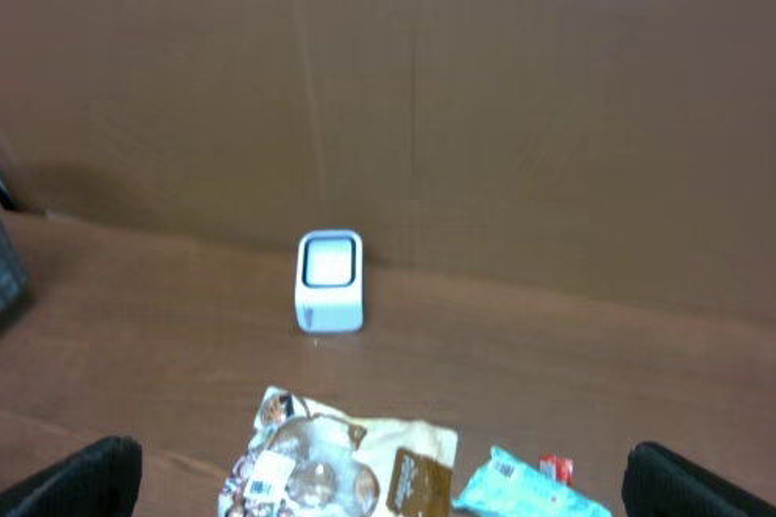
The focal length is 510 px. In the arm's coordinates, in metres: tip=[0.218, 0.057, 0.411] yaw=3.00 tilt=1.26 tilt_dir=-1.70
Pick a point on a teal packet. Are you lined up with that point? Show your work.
Teal packet: pixel (539, 513)
Going straight down, the gripper lands: below the image
Error right in the image ≈ 0.128 m
Error up in the image ≈ 0.156 m
Image right, in the arm's axes = (cos(yaw), sin(yaw)) = (cos(3.00), sin(3.00)) = (-0.990, 0.141)
Image up, in the arm's axes = (-sin(yaw), cos(yaw)) = (-0.141, -0.990)
Move = error right · image right + error up · image up = 0.128 · (-0.990, 0.141) + 0.156 · (-0.141, -0.990) = (-0.149, -0.136) m
New position = tip + move = (0.218, 0.057) + (-0.149, -0.136) = (0.069, -0.079) m
Distance to move = √((-0.149)² + (-0.136)²) = 0.202 m
Lined up (within 0.02 m)? 0.202 ≥ 0.02, so no
